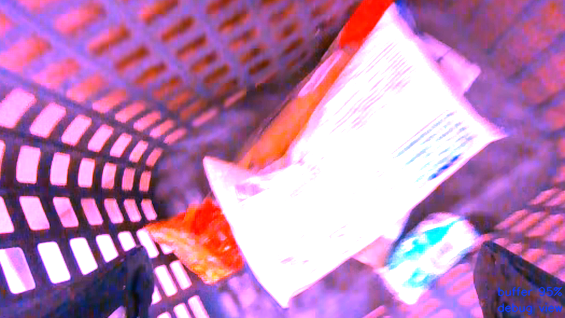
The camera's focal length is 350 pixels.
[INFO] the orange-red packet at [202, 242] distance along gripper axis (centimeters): 14.4
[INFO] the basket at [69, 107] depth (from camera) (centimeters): 23.5
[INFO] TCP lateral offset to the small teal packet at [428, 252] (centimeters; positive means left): -8.7
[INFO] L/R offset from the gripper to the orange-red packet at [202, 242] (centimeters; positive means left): +9.1
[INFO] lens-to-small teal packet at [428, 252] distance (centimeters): 26.9
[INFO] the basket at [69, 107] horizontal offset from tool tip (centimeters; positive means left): +16.7
